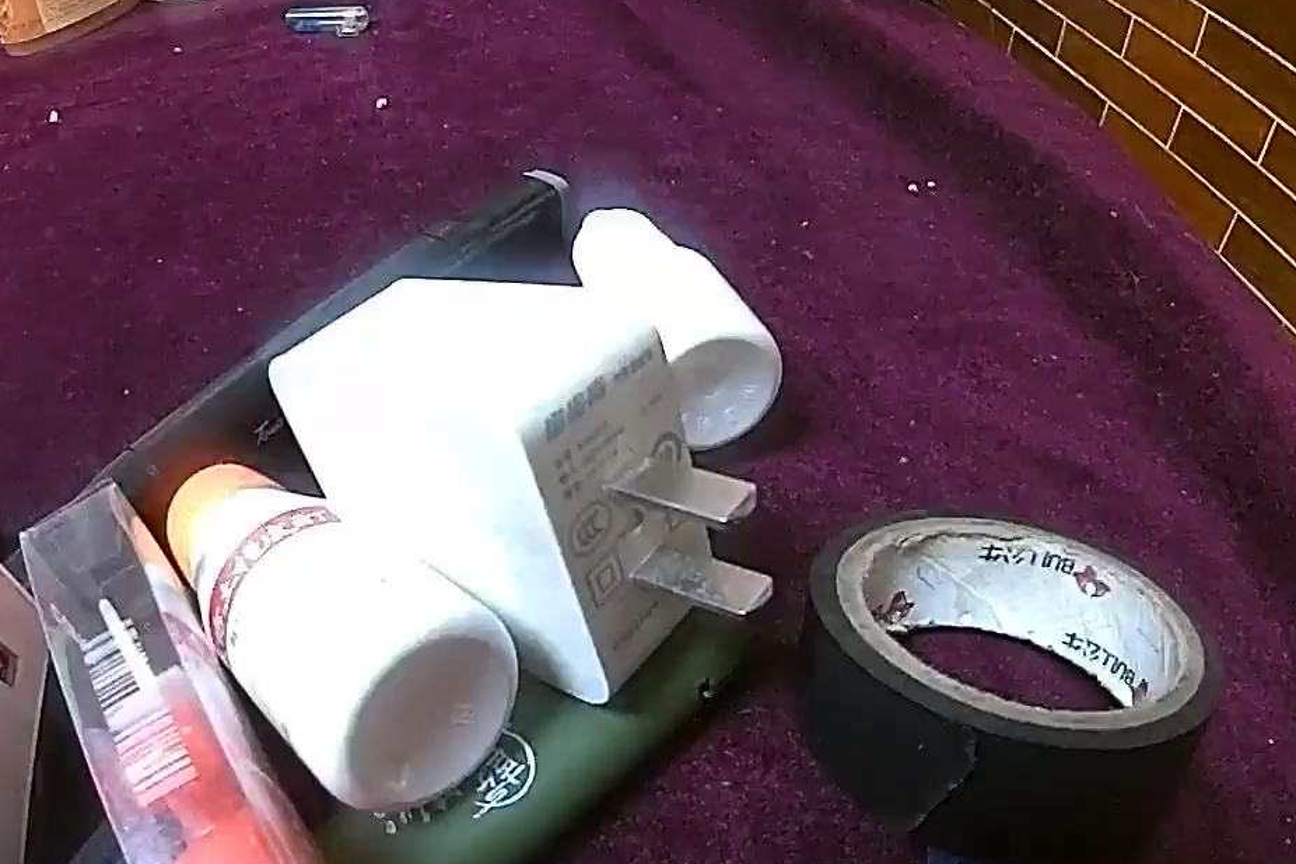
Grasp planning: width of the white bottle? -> 25 mm
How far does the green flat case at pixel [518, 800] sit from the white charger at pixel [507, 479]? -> 42 mm
